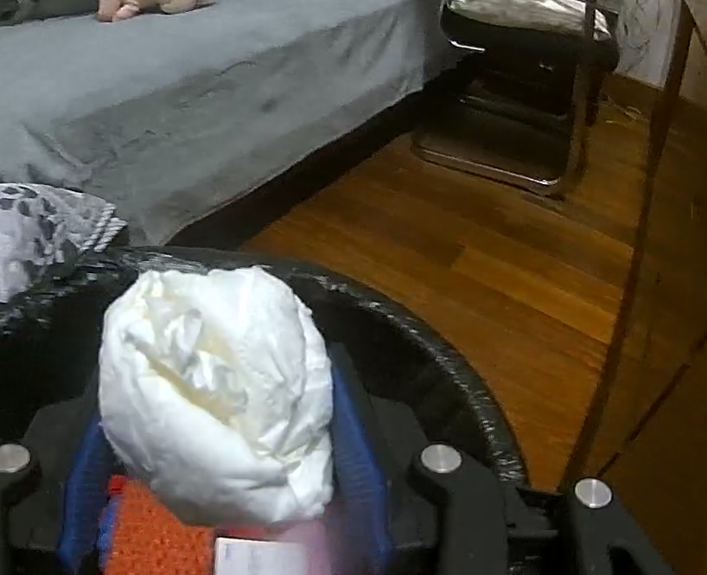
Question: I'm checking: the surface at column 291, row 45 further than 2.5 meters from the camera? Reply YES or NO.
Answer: NO

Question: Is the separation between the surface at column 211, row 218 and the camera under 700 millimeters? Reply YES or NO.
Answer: NO

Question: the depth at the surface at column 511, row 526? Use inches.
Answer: 3.1 inches

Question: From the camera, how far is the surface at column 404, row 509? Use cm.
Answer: 7.8 centimeters

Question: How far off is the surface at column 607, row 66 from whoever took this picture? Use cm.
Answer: 117.4 centimeters

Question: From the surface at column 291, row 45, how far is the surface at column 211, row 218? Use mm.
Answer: 406 millimeters

